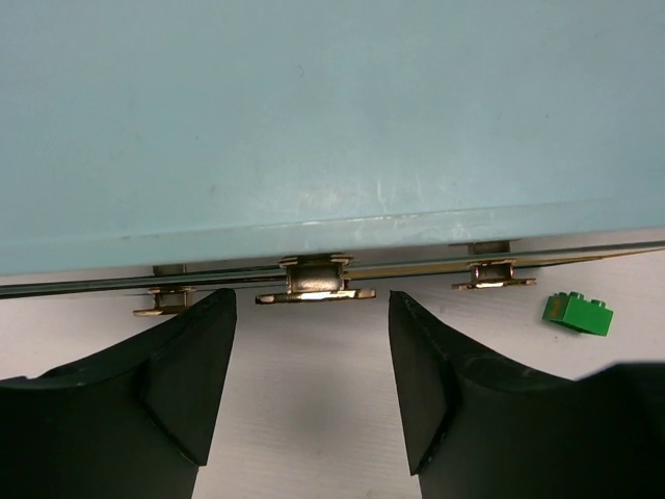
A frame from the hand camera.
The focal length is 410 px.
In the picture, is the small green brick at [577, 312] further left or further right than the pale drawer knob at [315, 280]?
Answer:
right
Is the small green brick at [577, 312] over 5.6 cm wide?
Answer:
no
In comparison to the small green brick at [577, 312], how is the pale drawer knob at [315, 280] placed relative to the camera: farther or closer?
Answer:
closer
